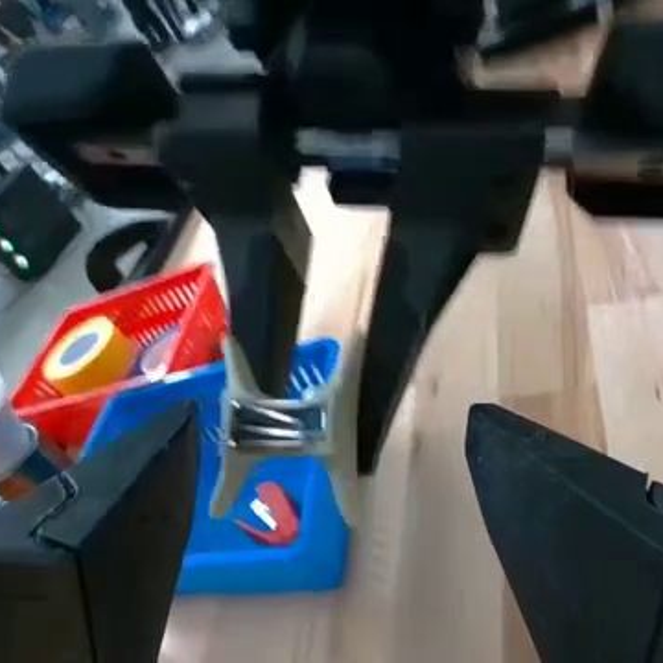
Would the yellow tape roll at column 89, row 360 remain out ahead of the end effector after it moves 0.6 meters forward?
No.
Must the end effector translate rightward to align with the yellow tape roll at column 89, row 360?
No.
